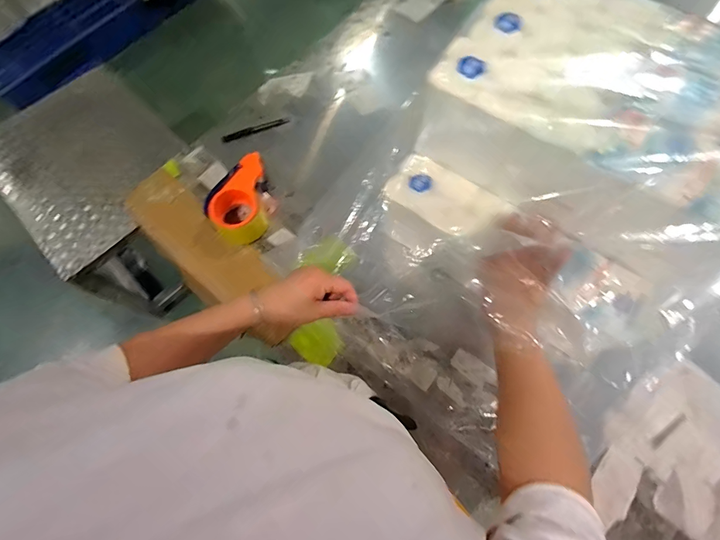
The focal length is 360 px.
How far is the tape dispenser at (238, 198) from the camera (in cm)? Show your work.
Edge pixels: (247, 153), (247, 245)
Actual size ≈ 17.0 cm
Size in the image = 245 − 153 = 92 px
Distance = focal length × actual size ÷ size in the image = 360 × 17.0 ÷ 92 = 66.5 cm
